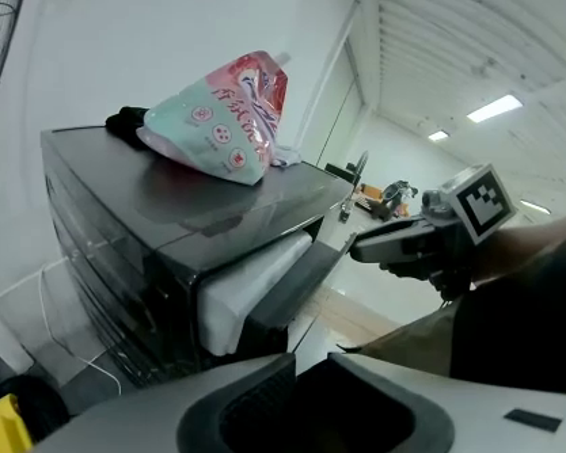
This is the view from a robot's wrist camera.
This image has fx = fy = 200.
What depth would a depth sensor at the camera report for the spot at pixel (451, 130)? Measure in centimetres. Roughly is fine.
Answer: 337 centimetres
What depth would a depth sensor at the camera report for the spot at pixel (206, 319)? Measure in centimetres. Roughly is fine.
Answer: 14 centimetres
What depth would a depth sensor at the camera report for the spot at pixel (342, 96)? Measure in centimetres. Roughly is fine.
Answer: 304 centimetres
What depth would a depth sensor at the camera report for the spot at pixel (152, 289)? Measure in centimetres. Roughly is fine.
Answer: 13 centimetres
